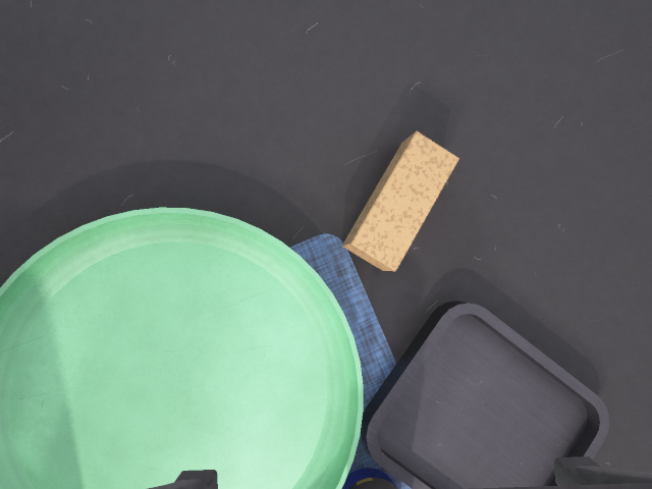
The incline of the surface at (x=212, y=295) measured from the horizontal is 0 degrees.
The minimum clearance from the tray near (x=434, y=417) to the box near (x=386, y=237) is 4.5 centimeters.
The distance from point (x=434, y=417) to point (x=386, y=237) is 12.6 centimeters.
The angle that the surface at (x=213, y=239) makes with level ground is 28 degrees.
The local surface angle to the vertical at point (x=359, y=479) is 1 degree.
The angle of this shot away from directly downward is 9 degrees.
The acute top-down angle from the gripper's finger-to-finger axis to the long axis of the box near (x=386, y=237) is 57 degrees.
